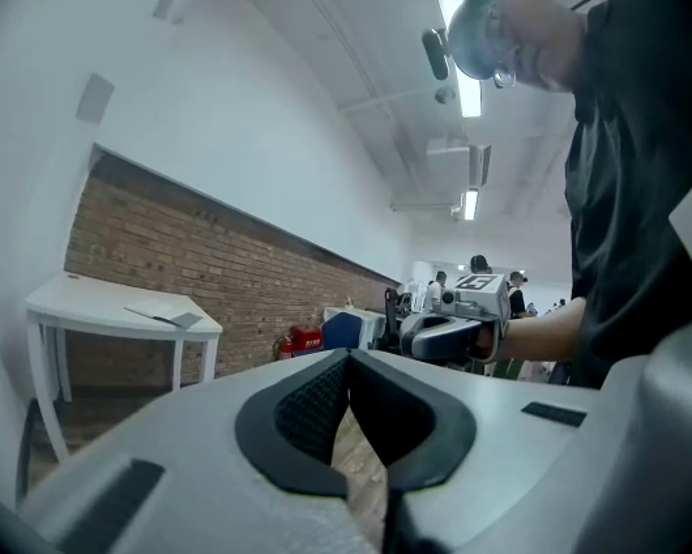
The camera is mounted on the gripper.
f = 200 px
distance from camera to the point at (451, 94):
1.23 m
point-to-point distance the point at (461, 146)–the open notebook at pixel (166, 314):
2.91 m
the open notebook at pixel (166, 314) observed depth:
0.69 m
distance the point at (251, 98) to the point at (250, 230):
1.04 m
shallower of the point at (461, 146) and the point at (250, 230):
the point at (250, 230)
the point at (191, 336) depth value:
0.70 m
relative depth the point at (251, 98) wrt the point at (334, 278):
-1.55 m
